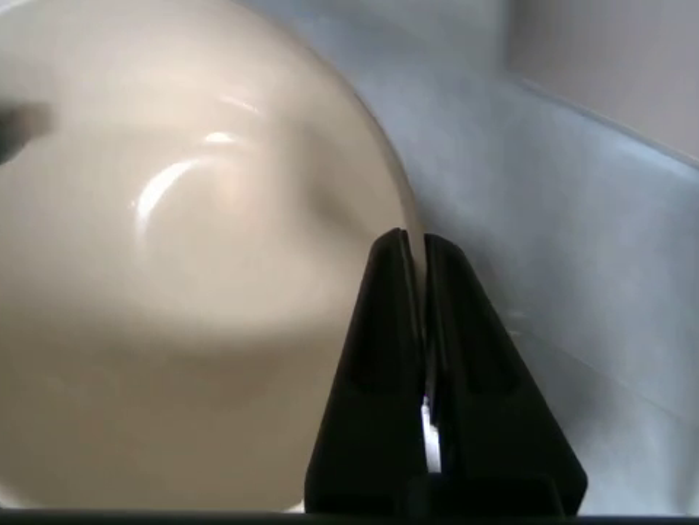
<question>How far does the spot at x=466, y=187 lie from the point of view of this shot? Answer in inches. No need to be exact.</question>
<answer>I'd say 24 in.</answer>
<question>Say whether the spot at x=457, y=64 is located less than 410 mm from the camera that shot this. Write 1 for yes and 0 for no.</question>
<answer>0</answer>
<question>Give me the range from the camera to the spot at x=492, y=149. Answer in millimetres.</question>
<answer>Depth: 592 mm.</answer>
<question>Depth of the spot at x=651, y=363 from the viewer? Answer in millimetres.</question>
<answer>Roughly 560 mm from the viewpoint.</answer>
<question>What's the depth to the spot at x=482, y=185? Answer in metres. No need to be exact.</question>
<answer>I'd estimate 0.60 m.</answer>
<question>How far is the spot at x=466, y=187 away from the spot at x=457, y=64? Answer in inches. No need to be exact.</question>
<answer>I'd say 6 in.</answer>
